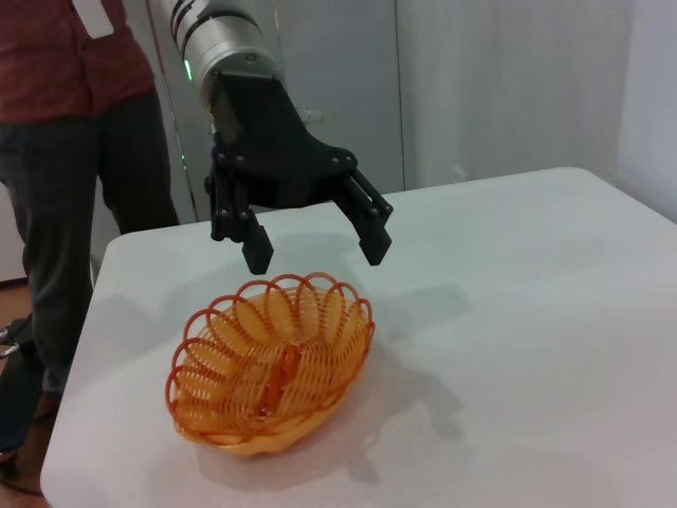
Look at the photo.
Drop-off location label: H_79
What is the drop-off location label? H_79
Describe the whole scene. A robot arm with a black two-fingered gripper hangs over an orange woven basket on a white table. The gripper is open and empty, and something reddish-orange and long is in the basket. A person in a dark red top and dark trousers stands at the left, with pale grey panels behind the table.
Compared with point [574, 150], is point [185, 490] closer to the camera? Yep
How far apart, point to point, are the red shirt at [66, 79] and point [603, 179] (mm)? Approximately 782 mm
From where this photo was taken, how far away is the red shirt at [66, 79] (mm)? Approximately 951 mm
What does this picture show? It shows an open black robot gripper above an orange woven basket on a white table, with a person standing nearby.
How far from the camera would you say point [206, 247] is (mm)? Approximately 717 mm
